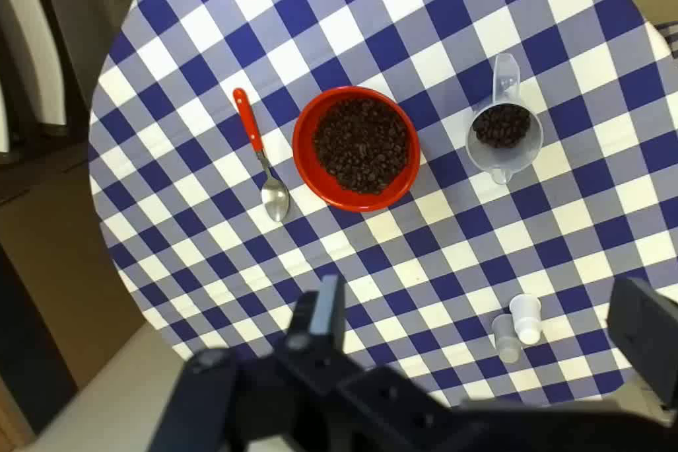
Would a 0.06 metres slot accommodate the red bowl near 355,202 widthwise? Write 1 for yes and 0 for no. Answer: 0
